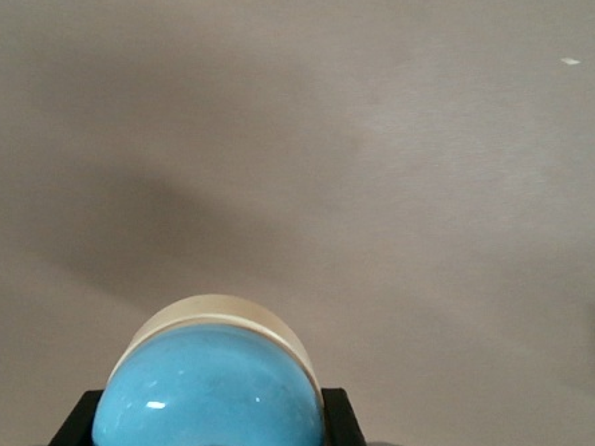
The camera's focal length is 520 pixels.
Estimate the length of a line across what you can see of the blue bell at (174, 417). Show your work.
Real span ≈ 5.5 cm
Opposite edges: (95, 417), (320, 417)
Apparent span = 320 - 95 = 225 px
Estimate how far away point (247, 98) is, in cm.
25.6
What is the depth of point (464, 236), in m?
0.265
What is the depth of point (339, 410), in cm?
13.8
